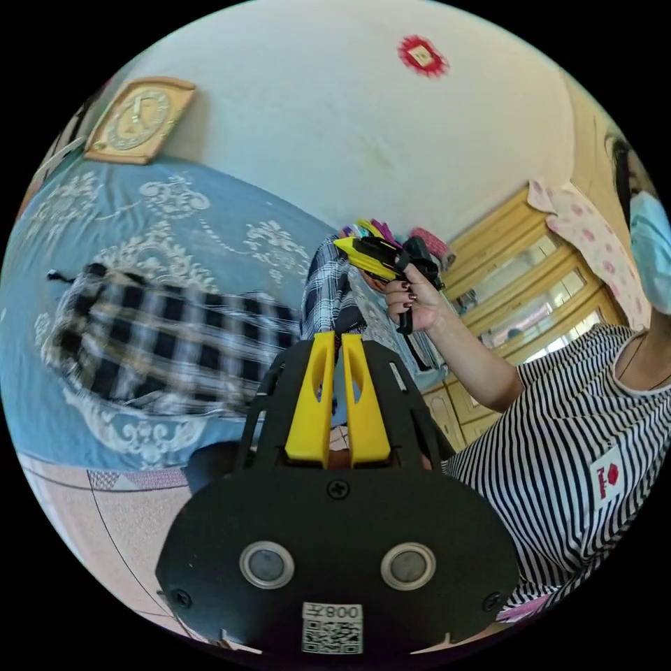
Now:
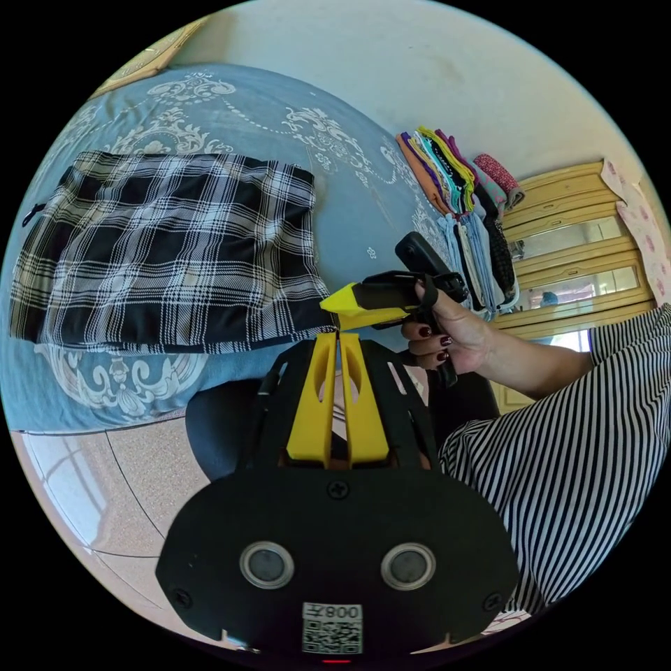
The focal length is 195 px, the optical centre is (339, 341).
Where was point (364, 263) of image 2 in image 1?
hidden
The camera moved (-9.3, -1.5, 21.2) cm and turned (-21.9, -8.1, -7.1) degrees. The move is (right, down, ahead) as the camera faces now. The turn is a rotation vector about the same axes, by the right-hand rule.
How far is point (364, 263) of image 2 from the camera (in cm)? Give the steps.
Same point in image 1: hidden, so can't triangulate
Depth ≈ 40.4 cm
